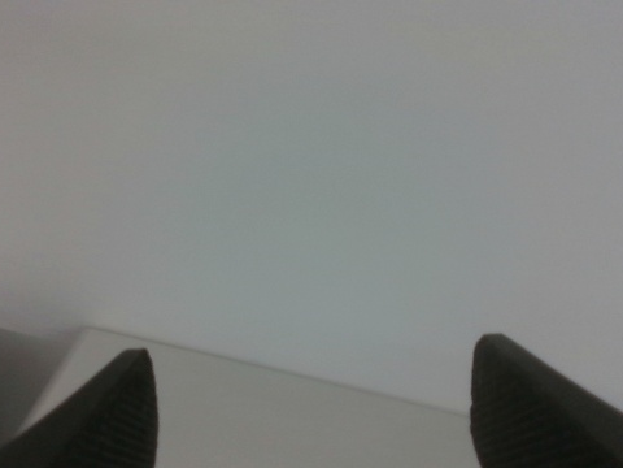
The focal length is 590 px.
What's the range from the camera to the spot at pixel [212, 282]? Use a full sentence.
Along the camera's viewing axis, the spot at pixel [212, 282] is 56.1 cm out.
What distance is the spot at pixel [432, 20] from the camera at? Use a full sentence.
The distance between the lens and the spot at pixel [432, 20] is 41.6 cm.
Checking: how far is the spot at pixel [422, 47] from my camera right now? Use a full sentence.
The depth of the spot at pixel [422, 47] is 42.7 cm.
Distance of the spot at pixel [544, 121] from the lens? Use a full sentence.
The distance between the camera and the spot at pixel [544, 121] comes out to 44.5 cm.
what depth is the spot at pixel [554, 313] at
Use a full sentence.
The spot at pixel [554, 313] appears at a camera distance of 54.1 cm.
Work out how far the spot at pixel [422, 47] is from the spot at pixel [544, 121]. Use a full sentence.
Measured point to point, the spot at pixel [422, 47] and the spot at pixel [544, 121] are 10.9 cm apart.
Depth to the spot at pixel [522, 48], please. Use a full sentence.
From the viewpoint of this photo, the spot at pixel [522, 48] is 41.9 cm away.
